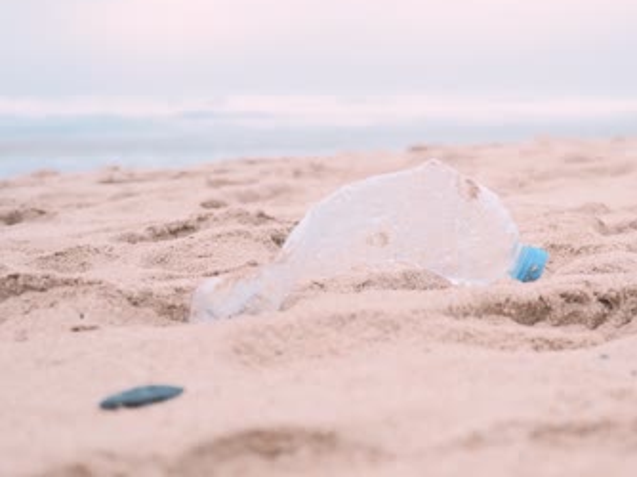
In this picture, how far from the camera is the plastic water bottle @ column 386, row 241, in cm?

109.6 centimetres

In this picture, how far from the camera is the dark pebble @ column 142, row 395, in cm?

81.3 centimetres

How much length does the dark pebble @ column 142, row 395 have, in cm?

4.7 centimetres

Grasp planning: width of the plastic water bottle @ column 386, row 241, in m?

0.071 metres

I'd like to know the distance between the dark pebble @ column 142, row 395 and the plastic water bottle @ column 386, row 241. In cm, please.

32.1 centimetres

